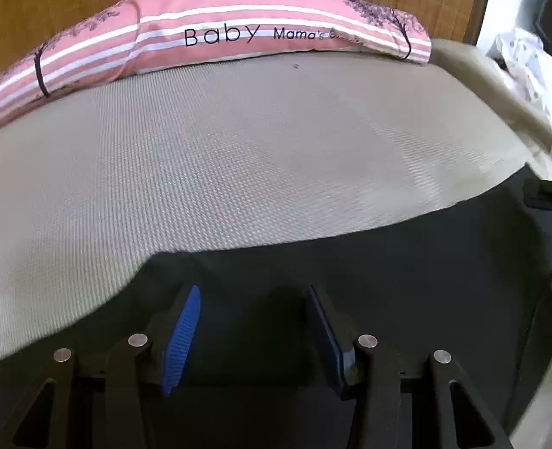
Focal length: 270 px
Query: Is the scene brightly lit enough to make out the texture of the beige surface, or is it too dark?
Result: Bright enough
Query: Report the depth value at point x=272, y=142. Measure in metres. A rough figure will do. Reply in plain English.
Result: From where the picture was taken, point x=272, y=142 is about 0.22 m away.
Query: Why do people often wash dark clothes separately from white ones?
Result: To stop dye staining the whites
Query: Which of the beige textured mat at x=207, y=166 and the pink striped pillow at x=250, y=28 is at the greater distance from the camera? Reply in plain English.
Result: Ranking the beige textured mat at x=207, y=166 and the pink striped pillow at x=250, y=28 by depth, the farther comes out as the pink striped pillow.
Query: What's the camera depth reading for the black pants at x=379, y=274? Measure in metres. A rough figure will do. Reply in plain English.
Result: The camera sees the black pants at x=379, y=274 at a depth of 0.14 m.
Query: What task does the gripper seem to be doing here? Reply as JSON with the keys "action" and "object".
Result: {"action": "handling or arranging", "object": "dark fabric item"}
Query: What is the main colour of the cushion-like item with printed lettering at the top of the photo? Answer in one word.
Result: Pink
